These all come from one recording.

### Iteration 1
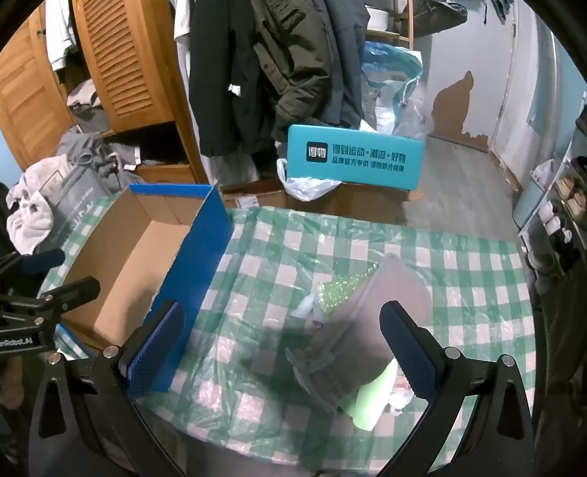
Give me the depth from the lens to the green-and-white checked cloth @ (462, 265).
Roughly 34.7 centimeters.
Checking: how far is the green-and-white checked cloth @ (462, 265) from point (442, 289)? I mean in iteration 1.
About 7.2 centimeters.

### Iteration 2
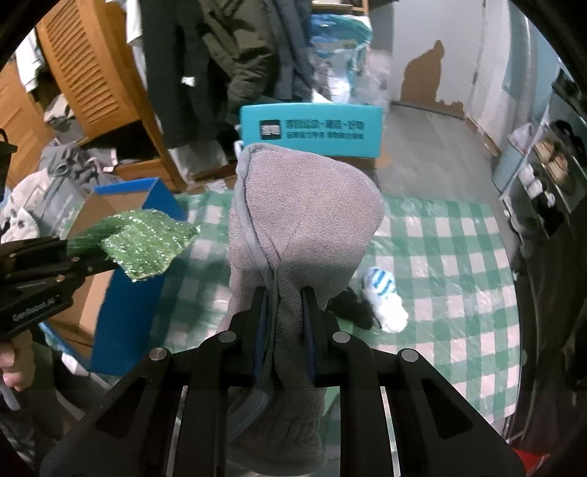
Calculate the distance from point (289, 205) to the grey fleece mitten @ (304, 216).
1.2 centimeters
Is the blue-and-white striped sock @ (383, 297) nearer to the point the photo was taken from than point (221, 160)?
yes
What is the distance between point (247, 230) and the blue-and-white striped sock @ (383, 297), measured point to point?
It's about 20.9 centimeters.
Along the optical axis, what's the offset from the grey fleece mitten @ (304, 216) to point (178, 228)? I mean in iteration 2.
That's about 3.8 centimeters.
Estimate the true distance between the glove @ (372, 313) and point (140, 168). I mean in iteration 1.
110.7 centimeters or so.

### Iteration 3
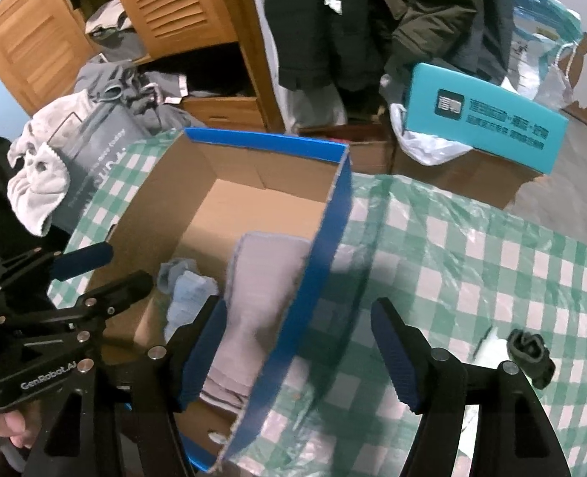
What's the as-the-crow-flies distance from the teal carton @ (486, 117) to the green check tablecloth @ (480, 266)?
About 28.7 centimeters.
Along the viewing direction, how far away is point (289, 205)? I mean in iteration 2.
Approximately 13.0 centimeters.
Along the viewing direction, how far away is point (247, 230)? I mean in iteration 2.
12.8 centimeters.

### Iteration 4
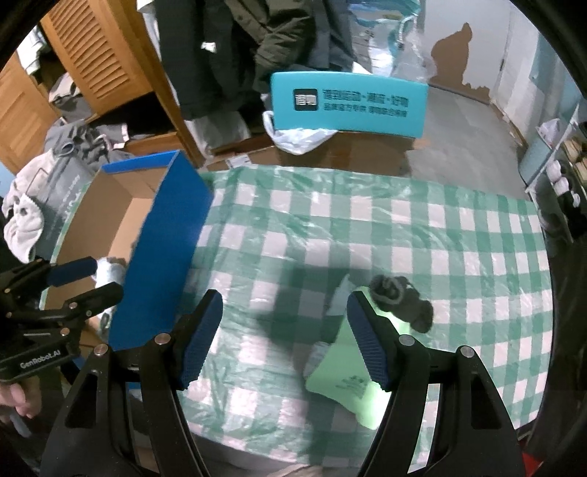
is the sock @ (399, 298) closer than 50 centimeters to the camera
yes

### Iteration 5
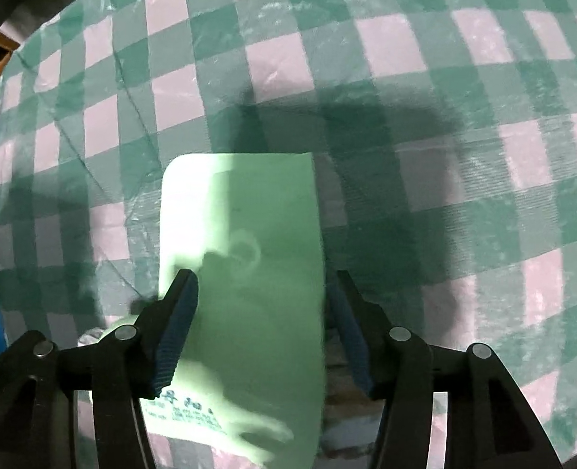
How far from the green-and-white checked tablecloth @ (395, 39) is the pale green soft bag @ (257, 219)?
Looks like 11.4 centimeters.

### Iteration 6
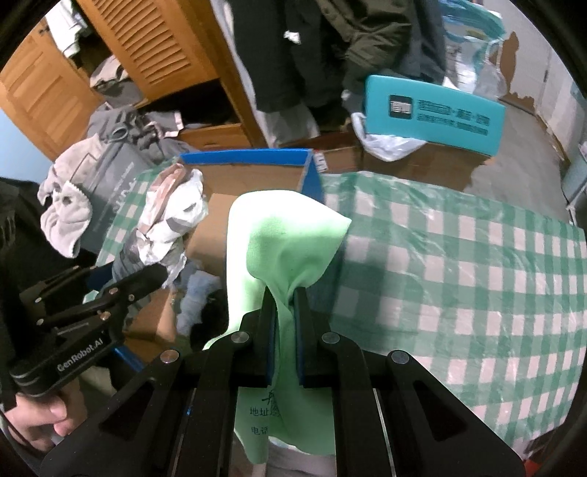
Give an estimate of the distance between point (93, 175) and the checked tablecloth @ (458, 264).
Somewhere around 80.1 centimeters.
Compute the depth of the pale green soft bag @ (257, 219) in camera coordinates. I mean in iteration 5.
I'd say 12.7 centimeters.
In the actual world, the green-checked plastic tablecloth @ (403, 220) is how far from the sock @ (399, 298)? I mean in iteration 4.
12.6 centimeters or so.
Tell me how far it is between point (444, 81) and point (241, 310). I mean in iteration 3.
About 46.7 centimeters apart.
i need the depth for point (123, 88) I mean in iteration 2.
I'd estimate 49.7 centimeters.
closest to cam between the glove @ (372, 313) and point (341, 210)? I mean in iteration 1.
The nearer one is the glove @ (372, 313).
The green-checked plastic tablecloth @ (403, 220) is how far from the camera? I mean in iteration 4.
It's roughly 28.7 centimeters from the lens.
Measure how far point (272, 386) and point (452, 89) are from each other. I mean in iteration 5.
It comes to 15.4 centimeters.
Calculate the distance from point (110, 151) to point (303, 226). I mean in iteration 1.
Close to 104.2 centimeters.
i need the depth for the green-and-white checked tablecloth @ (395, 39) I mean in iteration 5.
Maybe 11.7 centimeters.
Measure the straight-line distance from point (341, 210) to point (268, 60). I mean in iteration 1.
Estimated: 48.2 centimeters.
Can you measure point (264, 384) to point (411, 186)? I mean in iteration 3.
28.1 centimeters
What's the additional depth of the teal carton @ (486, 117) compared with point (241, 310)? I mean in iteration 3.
The teal carton @ (486, 117) is farther by 7.4 centimeters.
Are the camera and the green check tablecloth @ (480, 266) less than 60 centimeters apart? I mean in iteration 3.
yes
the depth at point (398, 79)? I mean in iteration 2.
The depth is 110.1 centimeters.
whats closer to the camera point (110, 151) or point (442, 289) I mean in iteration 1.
Point (442, 289) is nearer the lens.
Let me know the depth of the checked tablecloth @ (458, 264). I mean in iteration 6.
Around 24.6 centimeters.
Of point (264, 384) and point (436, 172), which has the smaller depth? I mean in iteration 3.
Going with point (264, 384).
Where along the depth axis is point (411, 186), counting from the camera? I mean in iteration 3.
Roughly 30.8 centimeters from the viewpoint.
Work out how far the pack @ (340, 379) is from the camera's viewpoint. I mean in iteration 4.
It's about 18.6 centimeters away.
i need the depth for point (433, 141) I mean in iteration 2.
Roughly 101.4 centimeters from the viewpoint.
